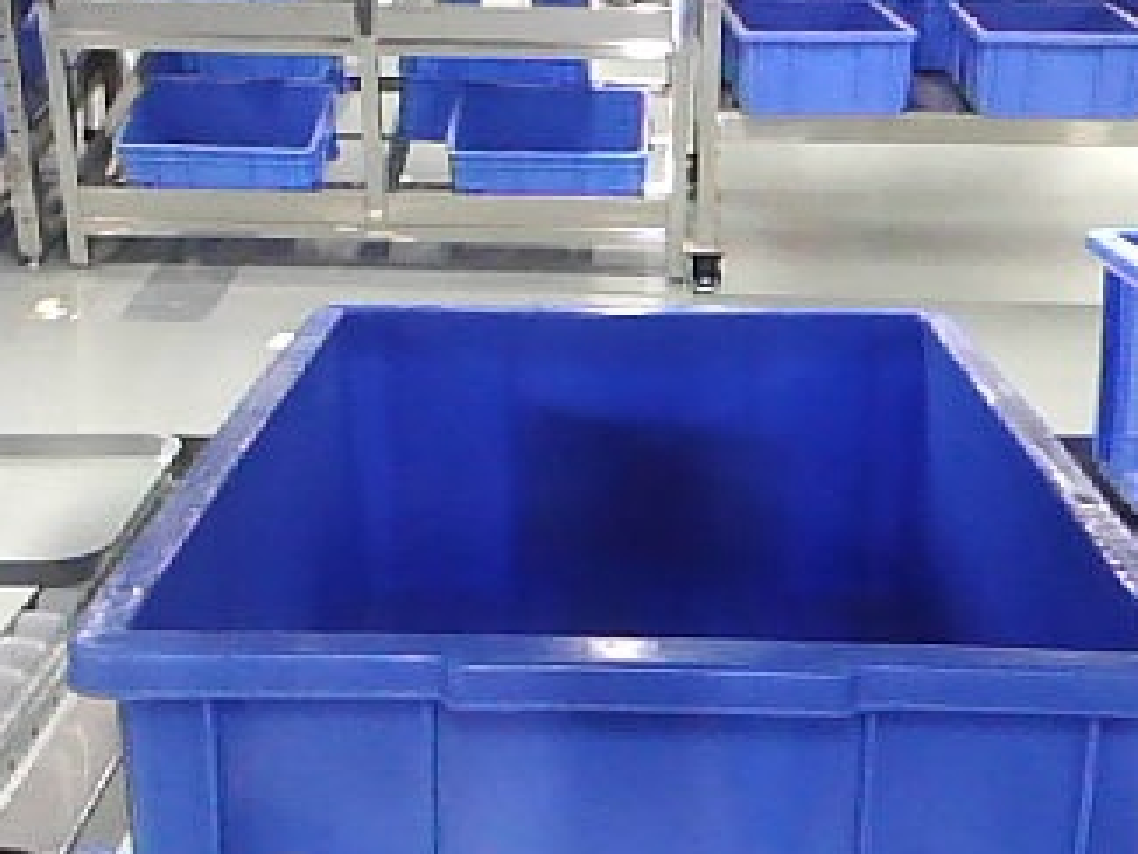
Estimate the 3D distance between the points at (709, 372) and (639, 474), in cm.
7.1
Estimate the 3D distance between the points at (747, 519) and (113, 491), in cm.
45.9
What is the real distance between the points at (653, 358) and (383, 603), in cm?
20.8
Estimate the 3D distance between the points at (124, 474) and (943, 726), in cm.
81.3
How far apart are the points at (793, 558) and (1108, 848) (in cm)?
45.2
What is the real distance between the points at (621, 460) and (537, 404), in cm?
5.7
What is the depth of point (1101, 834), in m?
0.542
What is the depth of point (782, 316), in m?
0.950
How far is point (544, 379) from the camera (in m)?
0.968
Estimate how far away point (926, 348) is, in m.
0.940
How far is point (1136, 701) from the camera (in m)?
0.514
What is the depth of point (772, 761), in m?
0.538
